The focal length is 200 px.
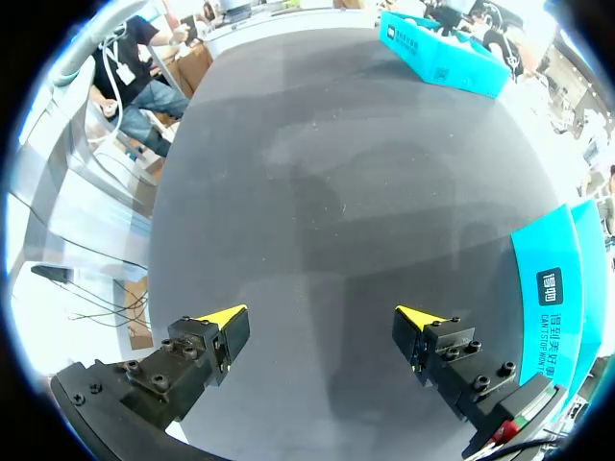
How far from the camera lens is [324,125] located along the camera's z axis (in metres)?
0.317

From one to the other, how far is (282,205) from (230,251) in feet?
0.324

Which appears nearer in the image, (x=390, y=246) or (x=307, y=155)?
(x=390, y=246)

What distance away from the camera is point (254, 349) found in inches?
8.85

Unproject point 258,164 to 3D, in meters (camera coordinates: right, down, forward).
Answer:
(-0.103, -0.116, 0.302)

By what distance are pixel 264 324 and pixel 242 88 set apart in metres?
0.526

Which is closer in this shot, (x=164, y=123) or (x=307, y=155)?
(x=307, y=155)

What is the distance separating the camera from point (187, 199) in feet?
0.975

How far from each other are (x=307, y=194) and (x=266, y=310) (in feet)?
0.545

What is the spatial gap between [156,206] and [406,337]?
0.446 meters

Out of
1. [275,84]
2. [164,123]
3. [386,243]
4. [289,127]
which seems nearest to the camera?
[386,243]

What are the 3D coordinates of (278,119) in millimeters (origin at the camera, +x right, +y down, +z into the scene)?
(-82, -221, 331)

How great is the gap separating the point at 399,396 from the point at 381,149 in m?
0.368

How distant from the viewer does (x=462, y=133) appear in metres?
0.300

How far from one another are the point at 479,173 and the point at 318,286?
34.4 centimetres

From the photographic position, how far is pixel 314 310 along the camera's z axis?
0.772 feet

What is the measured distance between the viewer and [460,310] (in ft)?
0.710

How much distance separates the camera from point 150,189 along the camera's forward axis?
943mm

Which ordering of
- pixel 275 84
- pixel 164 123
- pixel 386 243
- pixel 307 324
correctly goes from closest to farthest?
1. pixel 307 324
2. pixel 386 243
3. pixel 275 84
4. pixel 164 123

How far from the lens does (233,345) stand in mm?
82

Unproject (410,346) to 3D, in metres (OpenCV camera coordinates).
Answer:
(0.043, 0.053, 0.079)

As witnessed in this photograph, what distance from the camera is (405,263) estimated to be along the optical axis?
0.795 ft

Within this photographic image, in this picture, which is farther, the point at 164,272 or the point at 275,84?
the point at 275,84
